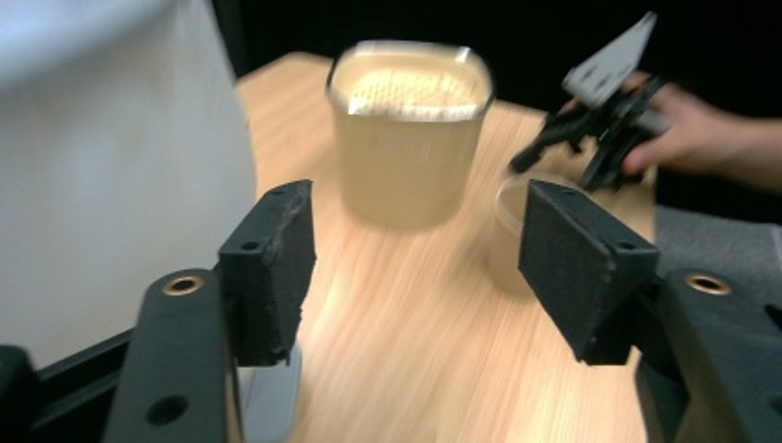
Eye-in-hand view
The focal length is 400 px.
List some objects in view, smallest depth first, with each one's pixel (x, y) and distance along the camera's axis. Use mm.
- beige plastic cup: [408, 117]; 307 mm
- beige plastic cup: [511, 198]; 327 mm

